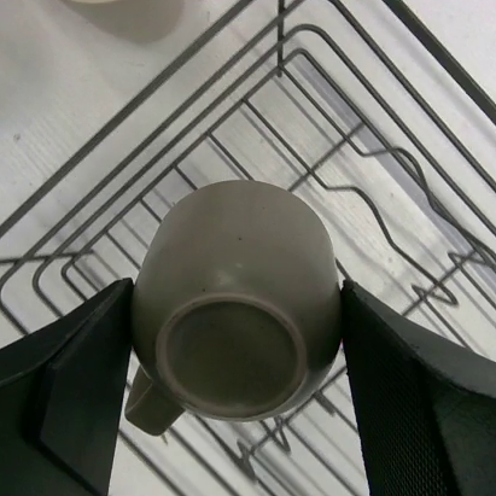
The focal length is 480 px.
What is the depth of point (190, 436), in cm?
33.3
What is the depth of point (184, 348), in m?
0.114
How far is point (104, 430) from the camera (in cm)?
11.4
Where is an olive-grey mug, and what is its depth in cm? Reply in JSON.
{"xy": [235, 287], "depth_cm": 10.9}
